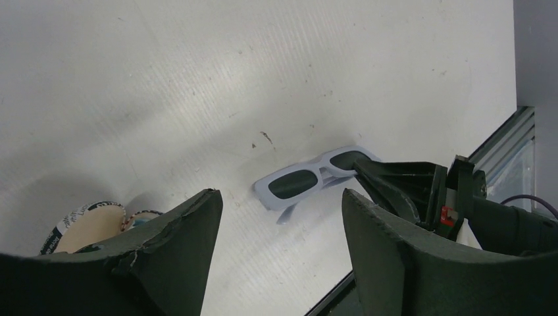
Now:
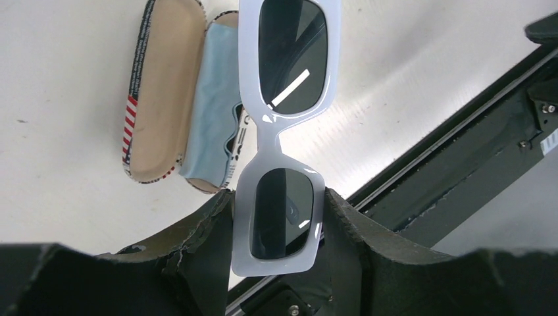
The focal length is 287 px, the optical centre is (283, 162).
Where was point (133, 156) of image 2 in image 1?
out of view
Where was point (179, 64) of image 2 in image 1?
hidden
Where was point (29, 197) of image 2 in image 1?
out of view
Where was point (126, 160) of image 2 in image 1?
out of view
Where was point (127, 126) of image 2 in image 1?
out of view
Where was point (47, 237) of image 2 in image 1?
out of view
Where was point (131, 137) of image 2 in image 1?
out of view
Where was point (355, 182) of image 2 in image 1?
out of view
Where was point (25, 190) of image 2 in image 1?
out of view
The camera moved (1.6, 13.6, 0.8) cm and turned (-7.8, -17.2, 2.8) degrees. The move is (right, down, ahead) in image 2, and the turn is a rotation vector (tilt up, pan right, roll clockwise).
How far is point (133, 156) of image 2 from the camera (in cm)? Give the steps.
Match in image 1: out of view, so can't triangulate
Depth ≈ 23.2 cm
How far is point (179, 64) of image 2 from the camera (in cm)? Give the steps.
Match in image 1: hidden, so can't triangulate
Depth ≈ 25.6 cm
